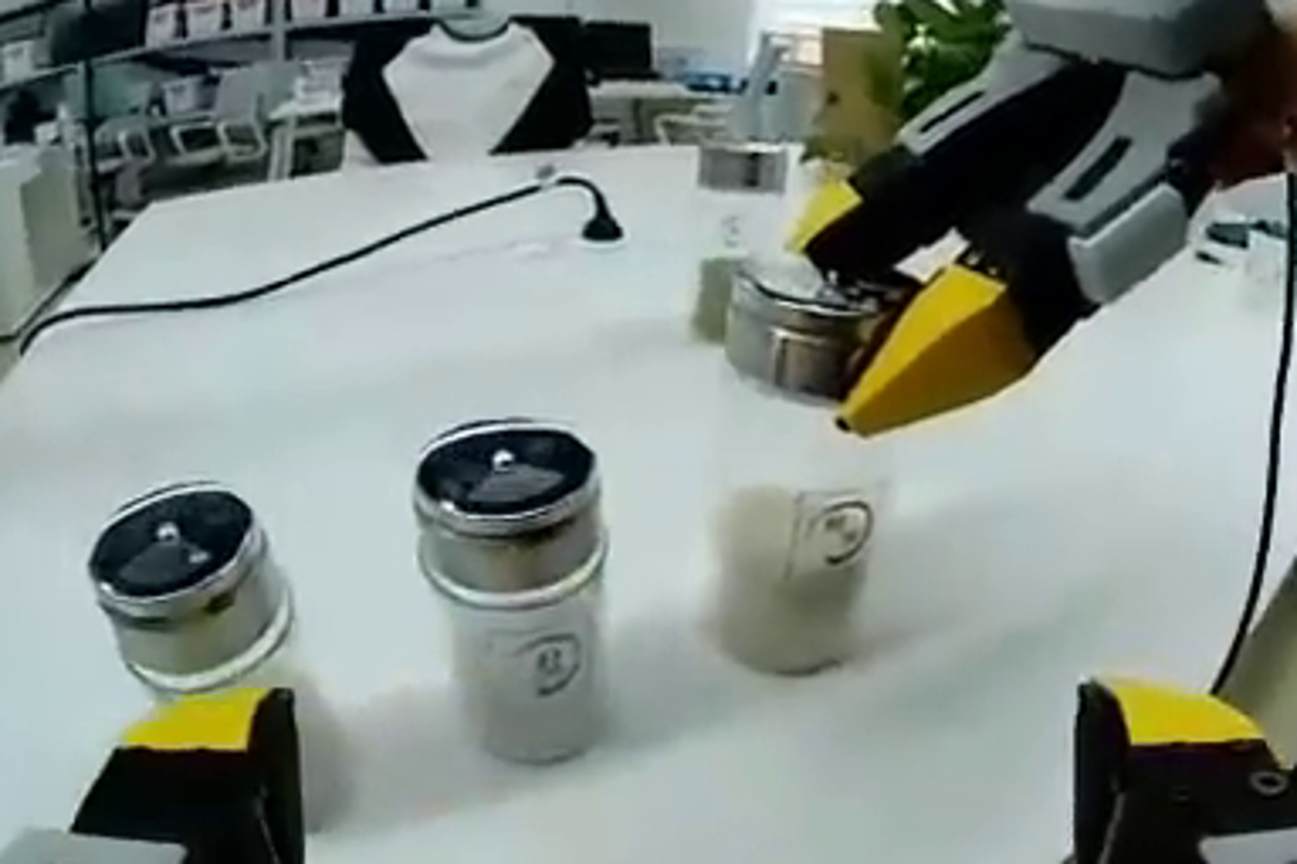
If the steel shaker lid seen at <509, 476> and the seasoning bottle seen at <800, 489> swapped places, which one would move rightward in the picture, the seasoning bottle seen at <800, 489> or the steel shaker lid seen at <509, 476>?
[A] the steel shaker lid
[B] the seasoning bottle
[A]
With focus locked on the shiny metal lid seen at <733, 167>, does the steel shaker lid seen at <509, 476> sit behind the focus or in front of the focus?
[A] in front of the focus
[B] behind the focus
[A]
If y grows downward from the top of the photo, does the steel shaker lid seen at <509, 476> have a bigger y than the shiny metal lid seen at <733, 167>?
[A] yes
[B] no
[A]
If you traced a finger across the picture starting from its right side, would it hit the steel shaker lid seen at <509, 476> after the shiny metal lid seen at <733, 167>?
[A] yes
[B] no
[A]
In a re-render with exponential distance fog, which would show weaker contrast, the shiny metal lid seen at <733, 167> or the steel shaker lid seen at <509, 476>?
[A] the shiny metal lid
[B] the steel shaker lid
[A]
